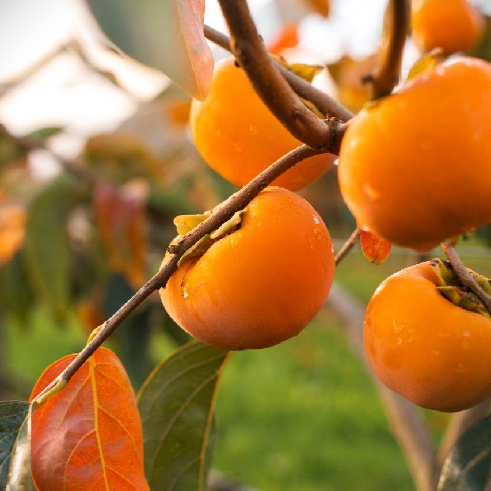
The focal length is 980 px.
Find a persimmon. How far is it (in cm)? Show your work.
Position in the image: (257, 277)
Opposite edges: (187, 332), (322, 221)
Size in the image = √((322 - 187)² + (332 - 221)²) = 175 px
Real size ≈ 7.2 cm
Depth = focal length · real size / size in the image = 980 · 7.2 / 175 = 40.3 cm
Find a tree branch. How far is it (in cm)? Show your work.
Position in the image: (180, 251)
Opposite edges: (37, 396), (302, 145)
Size in the image = √((302 - 37)² + (396 - 145)²) = 365 px
Real size ≈ 15.2 cm
Depth = focal length · real size / size in the image = 980 · 15.2 / 365 = 40.8 cm
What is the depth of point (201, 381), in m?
0.549
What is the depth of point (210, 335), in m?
0.414
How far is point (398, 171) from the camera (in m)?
0.339
